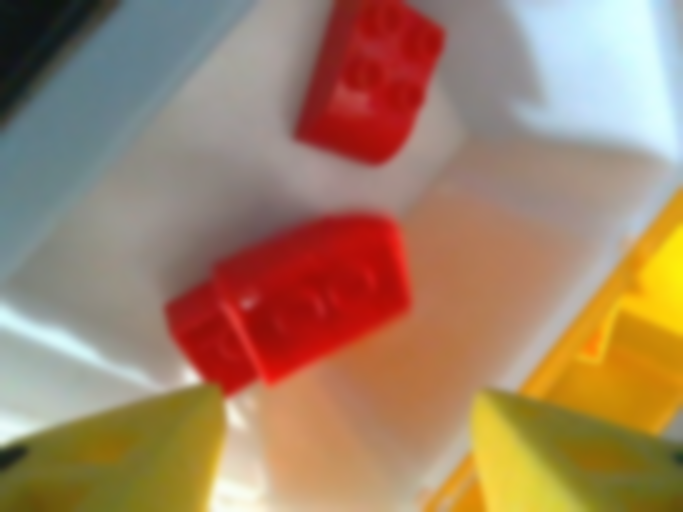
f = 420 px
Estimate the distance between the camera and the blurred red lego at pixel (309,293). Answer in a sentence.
The estimated depth of the blurred red lego at pixel (309,293) from the camera is 12.4 cm.
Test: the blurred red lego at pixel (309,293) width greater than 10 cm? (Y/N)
N
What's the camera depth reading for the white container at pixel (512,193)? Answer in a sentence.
The distance from the camera to the white container at pixel (512,193) is 14.3 cm.
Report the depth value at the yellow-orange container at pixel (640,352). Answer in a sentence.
The yellow-orange container at pixel (640,352) has a depth from the camera of 19.6 cm.
